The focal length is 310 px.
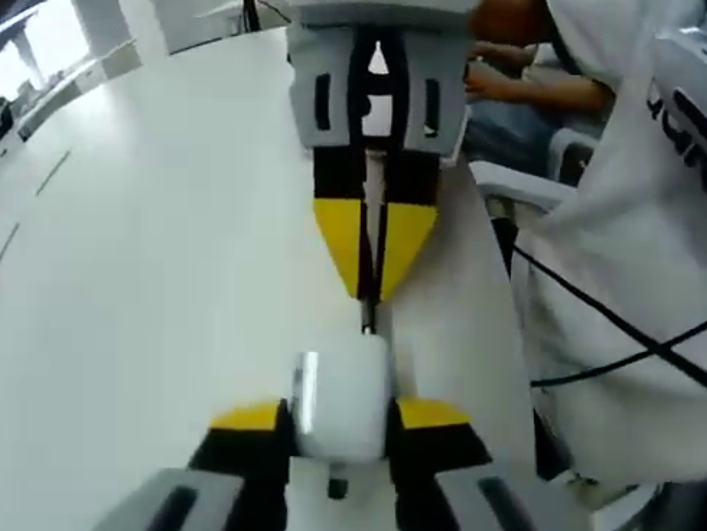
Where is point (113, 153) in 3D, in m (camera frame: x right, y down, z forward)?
(-0.303, -0.142, 0.277)

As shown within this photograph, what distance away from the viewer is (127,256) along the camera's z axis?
183 mm

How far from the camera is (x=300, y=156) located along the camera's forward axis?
0.752ft

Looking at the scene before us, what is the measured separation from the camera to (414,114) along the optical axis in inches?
4.62

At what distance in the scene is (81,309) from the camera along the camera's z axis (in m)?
0.157

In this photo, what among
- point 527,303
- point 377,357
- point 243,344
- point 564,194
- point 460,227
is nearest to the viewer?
point 377,357

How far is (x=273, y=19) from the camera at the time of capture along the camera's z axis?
1.577m

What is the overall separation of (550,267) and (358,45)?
1.086ft

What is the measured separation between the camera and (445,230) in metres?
0.182

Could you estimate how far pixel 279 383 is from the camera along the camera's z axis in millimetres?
135

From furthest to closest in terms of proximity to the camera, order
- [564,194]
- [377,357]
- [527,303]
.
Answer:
[564,194] > [527,303] > [377,357]

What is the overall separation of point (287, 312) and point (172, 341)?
7.1cm

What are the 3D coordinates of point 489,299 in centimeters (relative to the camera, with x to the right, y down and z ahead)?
(7.5, 1.9, 15.4)

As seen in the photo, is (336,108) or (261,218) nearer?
(336,108)

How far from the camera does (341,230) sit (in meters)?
0.132

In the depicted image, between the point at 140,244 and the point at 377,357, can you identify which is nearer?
the point at 377,357

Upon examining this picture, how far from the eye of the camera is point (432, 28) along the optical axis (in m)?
0.100

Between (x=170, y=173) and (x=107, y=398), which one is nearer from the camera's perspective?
(x=107, y=398)

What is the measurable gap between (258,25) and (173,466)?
1.070 metres

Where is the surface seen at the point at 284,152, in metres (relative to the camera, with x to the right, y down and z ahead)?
(-0.056, -0.093, 0.234)

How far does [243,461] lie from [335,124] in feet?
0.416

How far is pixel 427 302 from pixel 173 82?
0.543m

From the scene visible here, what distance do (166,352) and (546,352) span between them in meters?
0.351
